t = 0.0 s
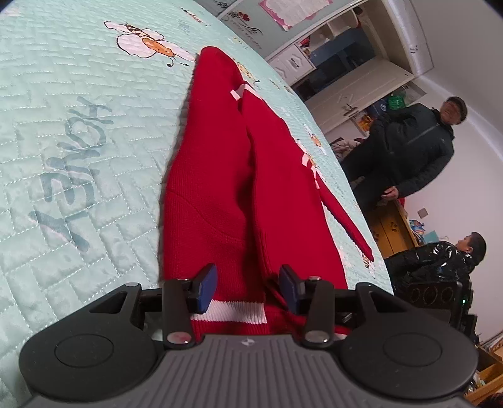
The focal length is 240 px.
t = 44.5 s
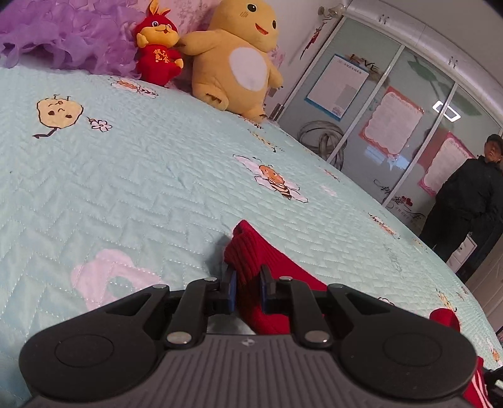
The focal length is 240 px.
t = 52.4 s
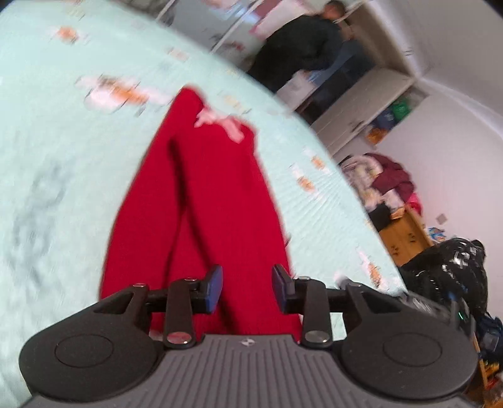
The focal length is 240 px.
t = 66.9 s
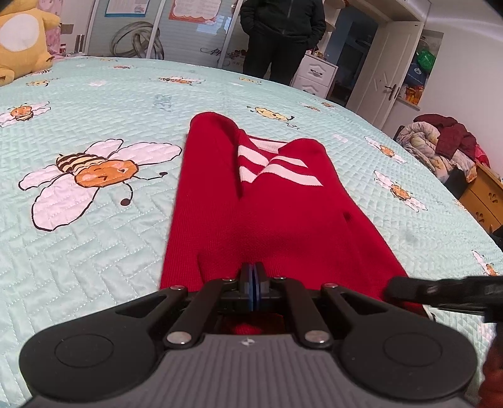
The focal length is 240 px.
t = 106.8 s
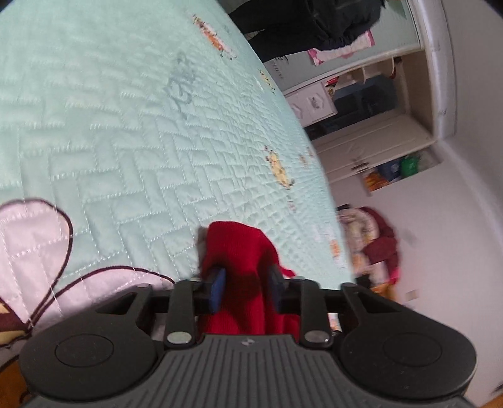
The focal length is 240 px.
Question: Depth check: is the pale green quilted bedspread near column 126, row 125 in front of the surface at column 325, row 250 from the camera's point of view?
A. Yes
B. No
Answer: A. Yes

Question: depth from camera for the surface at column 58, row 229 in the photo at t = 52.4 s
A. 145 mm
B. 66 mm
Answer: A. 145 mm

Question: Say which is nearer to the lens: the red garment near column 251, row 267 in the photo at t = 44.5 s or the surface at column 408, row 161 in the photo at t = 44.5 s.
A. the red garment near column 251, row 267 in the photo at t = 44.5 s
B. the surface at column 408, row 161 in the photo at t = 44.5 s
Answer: A. the red garment near column 251, row 267 in the photo at t = 44.5 s

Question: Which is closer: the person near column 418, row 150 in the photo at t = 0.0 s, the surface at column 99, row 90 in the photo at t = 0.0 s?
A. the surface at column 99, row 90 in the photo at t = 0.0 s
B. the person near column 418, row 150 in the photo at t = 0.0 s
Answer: A. the surface at column 99, row 90 in the photo at t = 0.0 s

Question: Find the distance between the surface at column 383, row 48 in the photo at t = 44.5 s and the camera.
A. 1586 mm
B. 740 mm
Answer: A. 1586 mm

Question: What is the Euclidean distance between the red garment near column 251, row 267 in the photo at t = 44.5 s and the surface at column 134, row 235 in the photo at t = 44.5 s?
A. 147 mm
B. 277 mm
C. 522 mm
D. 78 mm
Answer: D. 78 mm

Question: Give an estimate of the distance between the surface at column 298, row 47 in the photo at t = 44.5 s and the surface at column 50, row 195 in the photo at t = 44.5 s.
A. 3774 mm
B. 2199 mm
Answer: B. 2199 mm

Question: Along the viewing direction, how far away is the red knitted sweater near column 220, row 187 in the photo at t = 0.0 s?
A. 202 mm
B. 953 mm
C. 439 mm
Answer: A. 202 mm

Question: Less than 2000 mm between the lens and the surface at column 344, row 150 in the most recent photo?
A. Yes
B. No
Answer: B. No

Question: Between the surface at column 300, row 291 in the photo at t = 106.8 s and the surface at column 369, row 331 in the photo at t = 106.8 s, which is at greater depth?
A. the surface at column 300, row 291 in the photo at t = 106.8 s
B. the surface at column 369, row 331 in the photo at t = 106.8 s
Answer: A. the surface at column 300, row 291 in the photo at t = 106.8 s

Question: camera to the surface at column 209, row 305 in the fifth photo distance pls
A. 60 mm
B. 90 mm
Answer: B. 90 mm

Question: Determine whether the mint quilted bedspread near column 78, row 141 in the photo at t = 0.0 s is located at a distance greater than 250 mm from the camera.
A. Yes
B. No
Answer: B. No

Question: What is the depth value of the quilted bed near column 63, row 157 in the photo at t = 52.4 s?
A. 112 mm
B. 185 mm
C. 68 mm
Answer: B. 185 mm

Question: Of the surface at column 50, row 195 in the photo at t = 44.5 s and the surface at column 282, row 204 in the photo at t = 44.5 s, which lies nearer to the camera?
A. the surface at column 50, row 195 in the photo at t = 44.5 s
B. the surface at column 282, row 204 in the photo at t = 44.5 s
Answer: A. the surface at column 50, row 195 in the photo at t = 44.5 s

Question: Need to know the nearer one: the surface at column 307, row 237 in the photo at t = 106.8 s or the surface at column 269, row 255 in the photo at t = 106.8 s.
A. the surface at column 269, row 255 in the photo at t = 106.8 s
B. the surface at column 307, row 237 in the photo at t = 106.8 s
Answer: A. the surface at column 269, row 255 in the photo at t = 106.8 s

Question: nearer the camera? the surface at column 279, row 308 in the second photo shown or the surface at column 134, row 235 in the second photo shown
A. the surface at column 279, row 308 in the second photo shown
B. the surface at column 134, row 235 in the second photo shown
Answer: A. the surface at column 279, row 308 in the second photo shown

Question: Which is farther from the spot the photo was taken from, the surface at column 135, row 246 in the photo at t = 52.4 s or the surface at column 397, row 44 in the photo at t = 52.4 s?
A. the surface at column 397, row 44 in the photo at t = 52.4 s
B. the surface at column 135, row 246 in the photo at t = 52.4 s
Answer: A. the surface at column 397, row 44 in the photo at t = 52.4 s

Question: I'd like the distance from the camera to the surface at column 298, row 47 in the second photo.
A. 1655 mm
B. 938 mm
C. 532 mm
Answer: A. 1655 mm

